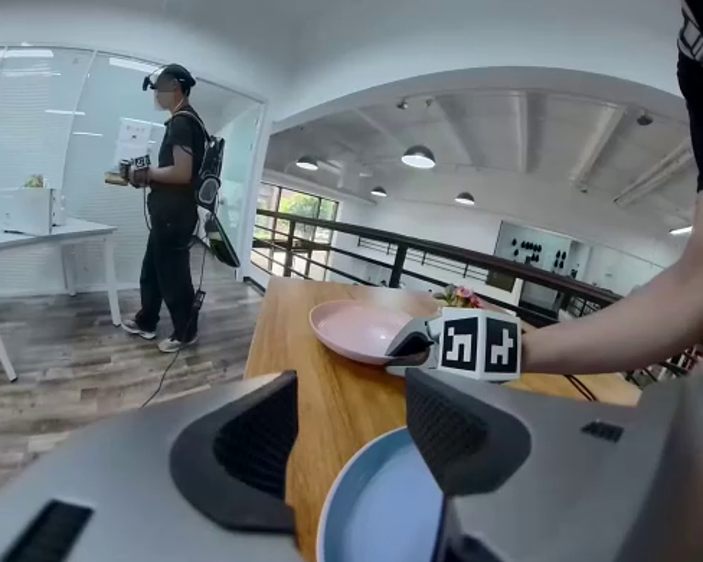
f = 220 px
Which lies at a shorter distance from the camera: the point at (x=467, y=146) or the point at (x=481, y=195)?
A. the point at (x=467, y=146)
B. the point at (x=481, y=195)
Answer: A
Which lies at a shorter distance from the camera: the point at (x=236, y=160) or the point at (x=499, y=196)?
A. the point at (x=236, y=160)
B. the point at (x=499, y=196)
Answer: A
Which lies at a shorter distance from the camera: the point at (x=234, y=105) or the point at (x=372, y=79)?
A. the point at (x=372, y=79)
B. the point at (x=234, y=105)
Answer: A
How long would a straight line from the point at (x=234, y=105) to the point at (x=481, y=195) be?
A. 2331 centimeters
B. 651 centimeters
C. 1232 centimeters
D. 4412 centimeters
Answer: B
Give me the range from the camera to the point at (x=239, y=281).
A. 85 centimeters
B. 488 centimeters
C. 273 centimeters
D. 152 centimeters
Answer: C
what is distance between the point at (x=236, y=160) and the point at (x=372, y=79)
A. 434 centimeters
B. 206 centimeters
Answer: B
